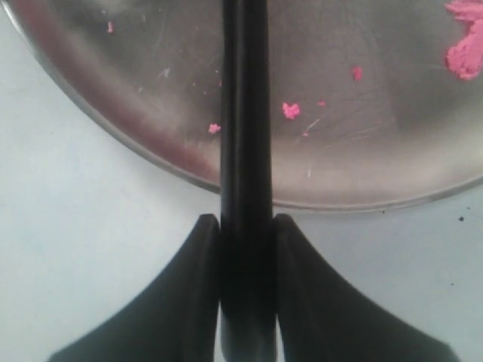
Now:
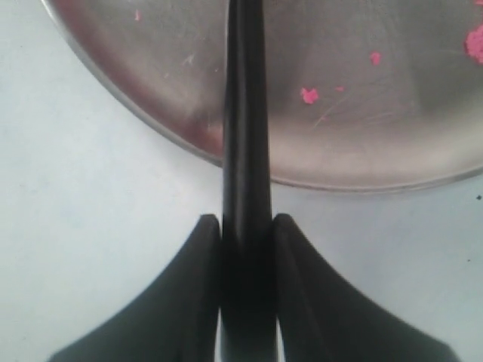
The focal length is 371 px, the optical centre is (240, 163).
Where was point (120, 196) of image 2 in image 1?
[86, 220]
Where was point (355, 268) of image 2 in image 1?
hidden
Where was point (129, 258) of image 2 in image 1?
[96, 288]
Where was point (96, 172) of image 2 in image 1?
[60, 193]
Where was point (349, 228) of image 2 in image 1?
[333, 250]
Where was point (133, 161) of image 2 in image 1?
[101, 181]
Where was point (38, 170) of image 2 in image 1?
out of view
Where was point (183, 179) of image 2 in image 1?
[156, 200]
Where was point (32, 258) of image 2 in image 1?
out of view
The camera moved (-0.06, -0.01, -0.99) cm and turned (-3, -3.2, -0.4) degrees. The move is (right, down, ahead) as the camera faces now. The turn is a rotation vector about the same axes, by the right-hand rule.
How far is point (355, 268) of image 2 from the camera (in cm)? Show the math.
Match in image 1: hidden, so can't triangulate
Depth: about 17.9 cm
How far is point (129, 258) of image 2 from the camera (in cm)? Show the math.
Match in image 1: (96, 288)
Lens distortion: small
Corrected for the turn = (96, 288) rotated by (3, 3.2, 0.4) degrees = (121, 264)
Parallax in x = 121 - 129 = -8 px, too small to triangulate
Depth: about 18.5 cm
